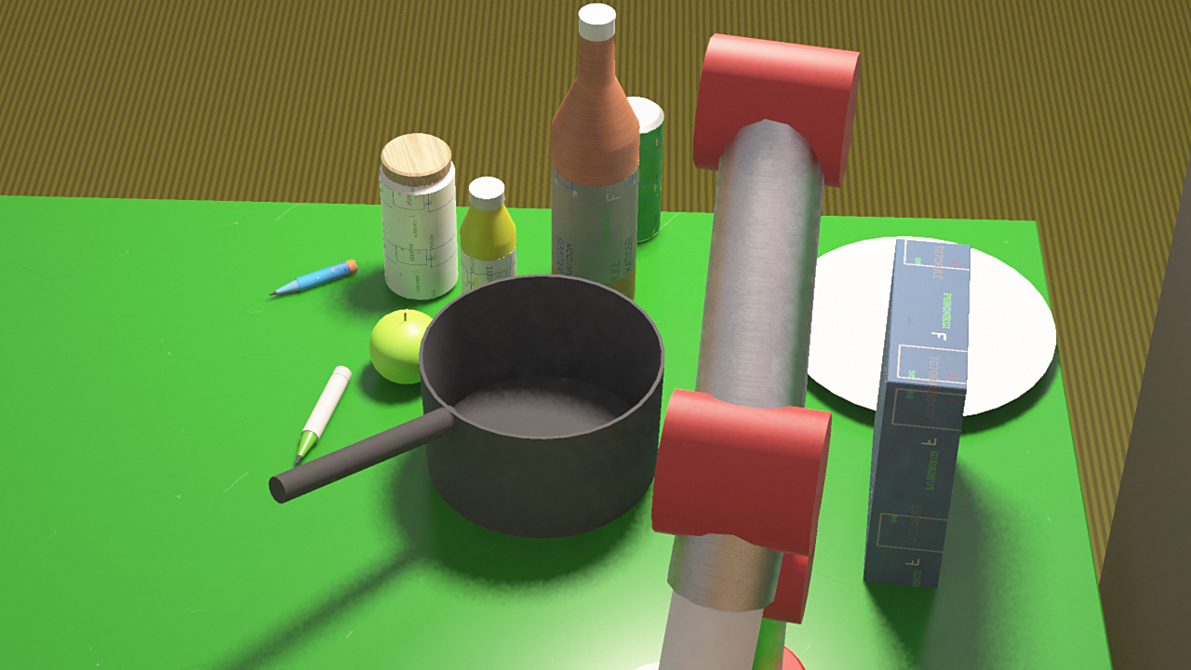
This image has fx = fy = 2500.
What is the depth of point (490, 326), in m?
2.118
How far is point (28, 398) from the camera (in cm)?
214.6
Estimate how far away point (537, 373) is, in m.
2.167
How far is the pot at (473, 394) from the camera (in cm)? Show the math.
True span ≈ 19.7 cm
Endpoints: (457, 512), (489, 282)
Span in the image = √((489 - 457)² + (512 - 282)²) = 232 px
Distance from the camera = focal length · true span / span in the image = 2500 · 19.7 / 232 = 212.3 cm
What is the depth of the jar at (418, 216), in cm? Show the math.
True span ≈ 15.3 cm
Endpoints: (415, 133), (421, 299)
Span in the image = √((421 - 415)² + (299 - 133)²) = 166 px
Distance from the camera = focal length · true span / span in the image = 2500 · 15.3 / 166 = 230.4 cm
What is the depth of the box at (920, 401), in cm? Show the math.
True span ≈ 27.3 cm
Endpoints: (899, 584), (939, 243)
Span in the image = √((939 - 899)² + (584 - 243)²) = 343 px
Distance from the camera = focal length · true span / span in the image = 2500 · 27.3 / 343 = 199.0 cm
